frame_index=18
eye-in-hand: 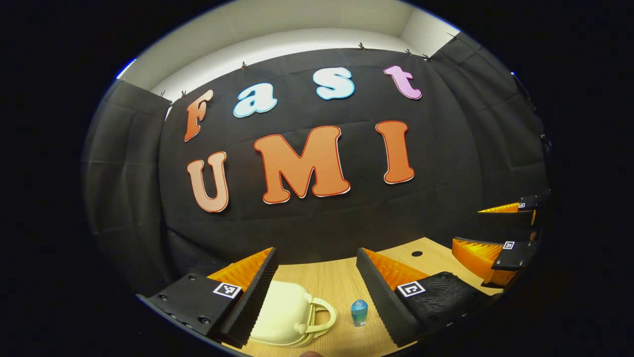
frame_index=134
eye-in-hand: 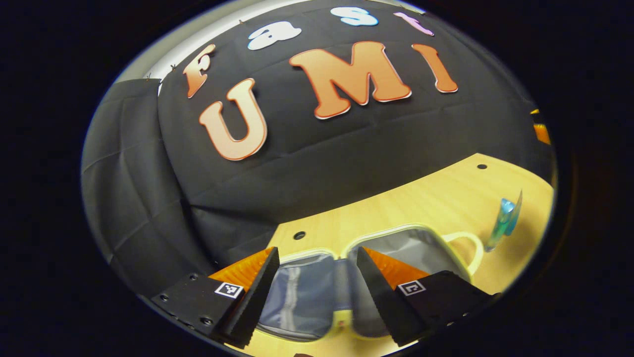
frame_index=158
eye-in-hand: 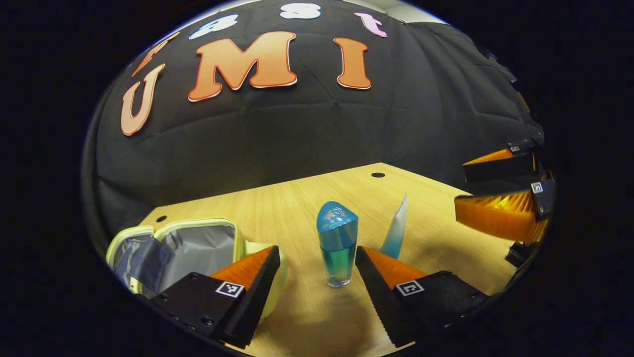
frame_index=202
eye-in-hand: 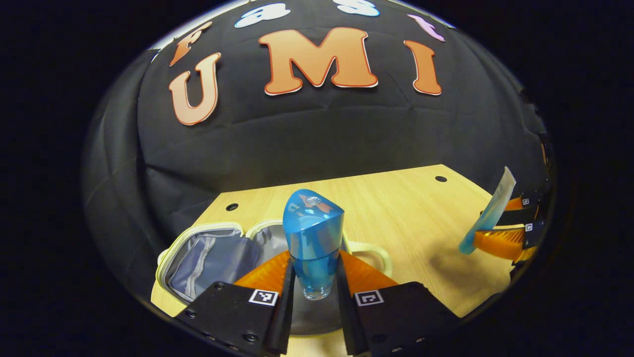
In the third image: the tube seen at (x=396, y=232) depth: 15.7 cm
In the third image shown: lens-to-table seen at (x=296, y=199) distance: 48.6 cm
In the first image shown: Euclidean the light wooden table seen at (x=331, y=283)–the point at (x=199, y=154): 95.2 cm
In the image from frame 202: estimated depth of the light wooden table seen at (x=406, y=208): 43.7 cm
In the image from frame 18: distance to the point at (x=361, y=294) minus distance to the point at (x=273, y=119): -23.1 cm
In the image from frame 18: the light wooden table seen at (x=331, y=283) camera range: 54.4 cm
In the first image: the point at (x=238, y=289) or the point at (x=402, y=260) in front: The point at (x=238, y=289)
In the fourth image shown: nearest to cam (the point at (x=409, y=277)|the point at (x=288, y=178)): The point at (x=409, y=277)
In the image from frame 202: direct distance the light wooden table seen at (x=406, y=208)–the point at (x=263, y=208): 49.3 cm
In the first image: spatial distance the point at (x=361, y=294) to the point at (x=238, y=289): 58.3 cm
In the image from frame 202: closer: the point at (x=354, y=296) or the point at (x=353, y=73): The point at (x=354, y=296)
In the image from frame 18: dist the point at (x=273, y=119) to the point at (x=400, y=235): 89.8 cm
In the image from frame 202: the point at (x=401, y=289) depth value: 6.1 cm
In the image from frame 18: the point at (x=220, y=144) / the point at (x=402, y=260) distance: 108.8 cm
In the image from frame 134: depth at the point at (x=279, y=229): 72.4 cm
